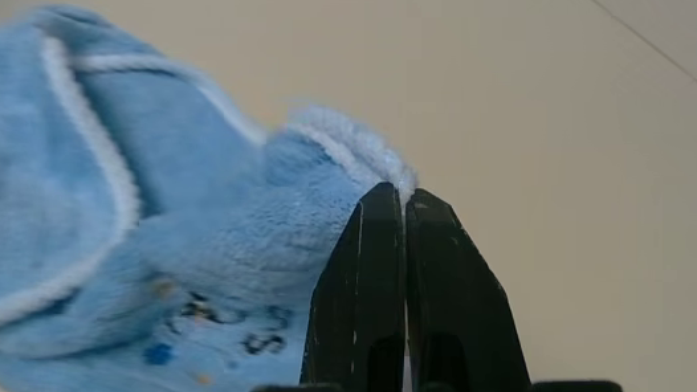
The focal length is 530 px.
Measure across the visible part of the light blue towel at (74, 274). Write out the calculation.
Actual size ≈ 13.7 cm
Edges: (5, 387), (197, 73)
Apparent size = √((197 - 5)² + (387 - 73)²) = 368 px
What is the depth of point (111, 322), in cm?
16.6
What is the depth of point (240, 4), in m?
0.305
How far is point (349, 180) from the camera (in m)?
0.140
